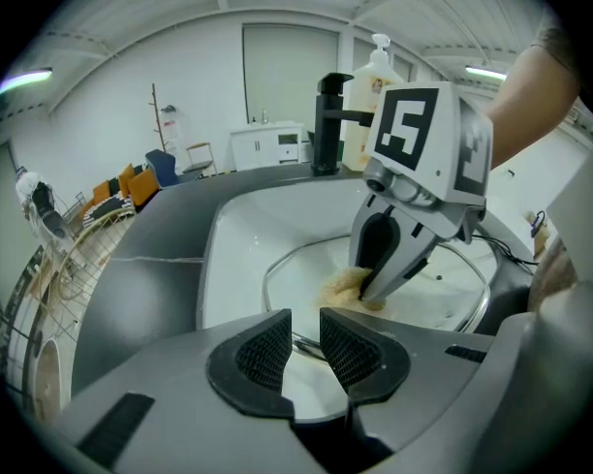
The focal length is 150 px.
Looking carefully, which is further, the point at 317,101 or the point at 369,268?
the point at 317,101

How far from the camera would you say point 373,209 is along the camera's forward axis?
145mm

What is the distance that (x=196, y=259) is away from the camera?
5.26 inches

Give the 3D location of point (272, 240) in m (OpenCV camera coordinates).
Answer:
(-0.047, 0.008, 0.288)

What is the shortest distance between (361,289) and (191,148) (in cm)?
266.2

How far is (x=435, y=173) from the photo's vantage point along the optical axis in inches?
2.28

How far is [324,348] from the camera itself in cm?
10.0

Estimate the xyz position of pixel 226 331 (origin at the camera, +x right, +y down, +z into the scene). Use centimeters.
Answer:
(-3.8, 5.0, 6.6)

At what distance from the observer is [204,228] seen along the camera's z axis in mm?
171

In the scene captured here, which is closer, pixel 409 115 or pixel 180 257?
pixel 409 115

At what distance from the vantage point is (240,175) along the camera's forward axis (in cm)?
29.1

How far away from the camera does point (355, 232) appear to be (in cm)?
17.0

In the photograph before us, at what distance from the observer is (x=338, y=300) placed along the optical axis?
5.19 inches

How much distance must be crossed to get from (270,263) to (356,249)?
0.537 ft

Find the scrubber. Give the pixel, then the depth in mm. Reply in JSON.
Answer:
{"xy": [342, 285], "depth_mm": 135}

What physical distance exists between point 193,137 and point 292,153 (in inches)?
65.60

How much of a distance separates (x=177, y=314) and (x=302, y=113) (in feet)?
10.27

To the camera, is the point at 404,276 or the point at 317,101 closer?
the point at 404,276
